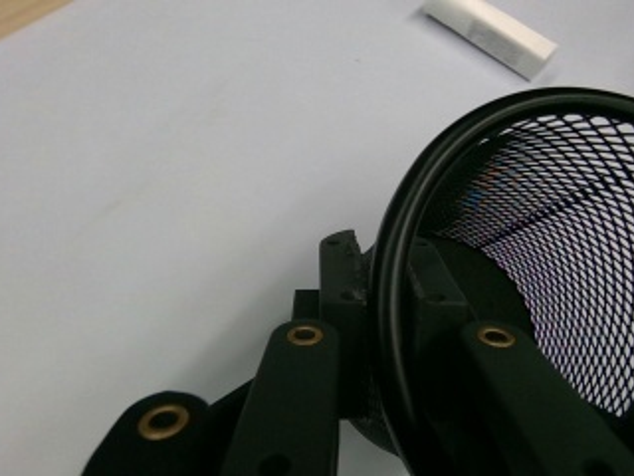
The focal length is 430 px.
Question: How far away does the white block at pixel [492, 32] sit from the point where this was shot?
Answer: 0.272 m

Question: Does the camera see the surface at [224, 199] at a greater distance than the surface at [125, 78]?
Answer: No

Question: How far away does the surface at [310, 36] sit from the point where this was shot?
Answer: 0.292 m

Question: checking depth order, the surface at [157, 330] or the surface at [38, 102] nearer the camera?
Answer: The surface at [157, 330]

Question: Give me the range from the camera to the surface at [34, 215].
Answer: 0.231 m

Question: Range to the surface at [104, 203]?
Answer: 0.235 m

